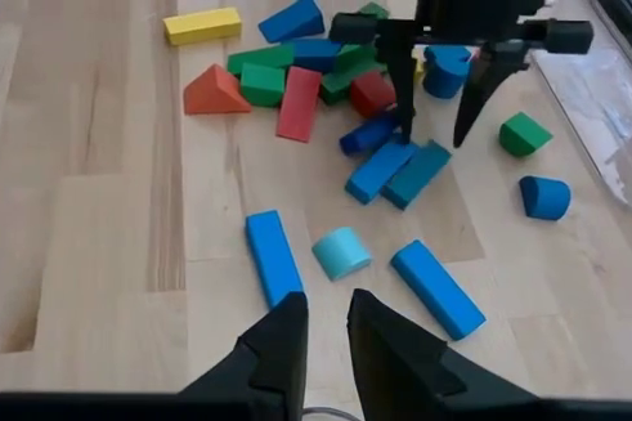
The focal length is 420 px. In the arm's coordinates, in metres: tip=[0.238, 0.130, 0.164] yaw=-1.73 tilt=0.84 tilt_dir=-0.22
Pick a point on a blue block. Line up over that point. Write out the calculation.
Blue block: pixel (451, 307)
Where the gripper would land: (292, 392)
Error right in the image ~ 0.112 m
Error up in the image ~ 0.058 m
Image right, in the arm's axes = (cos(yaw), sin(yaw)) = (cos(-1.73), sin(-1.73)) = (-0.159, -0.987)
Image up, in the arm's axes = (-sin(yaw), cos(yaw)) = (0.987, -0.159)
Move = error right * image right + error up * image up = 0.112 * (-0.159, -0.987) + 0.058 * (0.987, -0.159) = (0.039, -0.120) m
Target = tip + move = (0.238, 0.130) + (0.039, -0.120) = (0.277, 0.010) m
Length of the move = sqrt(0.039**2 + (-0.120)**2) = 0.126 m
Already lined up (within 0.02 m)? 0.126 >= 0.02, so no
